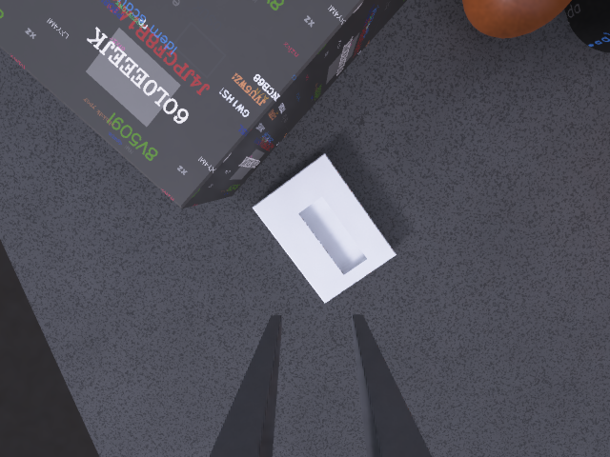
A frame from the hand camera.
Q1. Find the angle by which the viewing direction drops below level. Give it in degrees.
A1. About 81 deg.

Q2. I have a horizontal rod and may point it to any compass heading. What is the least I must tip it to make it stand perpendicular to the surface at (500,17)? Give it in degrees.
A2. About 15 deg.

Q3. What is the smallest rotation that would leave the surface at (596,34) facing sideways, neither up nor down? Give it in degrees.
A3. About 6 deg.

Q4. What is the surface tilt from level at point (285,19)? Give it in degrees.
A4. About 0 deg.

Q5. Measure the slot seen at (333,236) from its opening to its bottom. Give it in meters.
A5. About 0.004 m.

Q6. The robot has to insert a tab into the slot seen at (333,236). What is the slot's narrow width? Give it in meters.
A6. About 0.016 m.

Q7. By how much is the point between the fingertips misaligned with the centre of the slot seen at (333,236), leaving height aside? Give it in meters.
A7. About 0.023 m.

